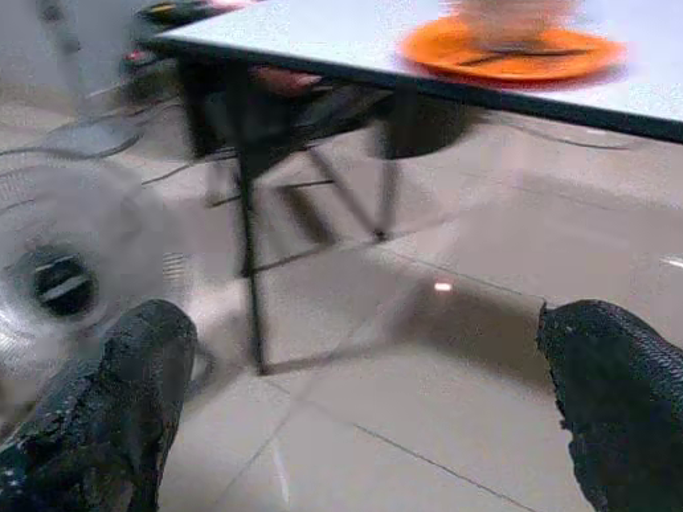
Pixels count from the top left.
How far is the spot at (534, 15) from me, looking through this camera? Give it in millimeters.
504 millimeters
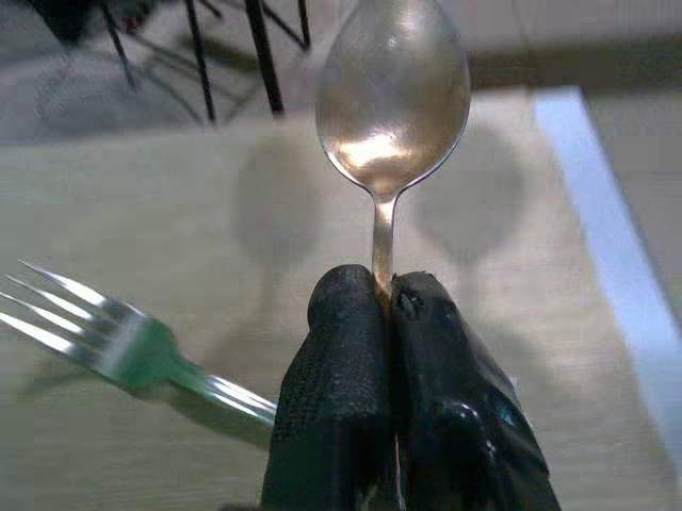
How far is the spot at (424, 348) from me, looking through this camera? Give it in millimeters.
66 millimeters
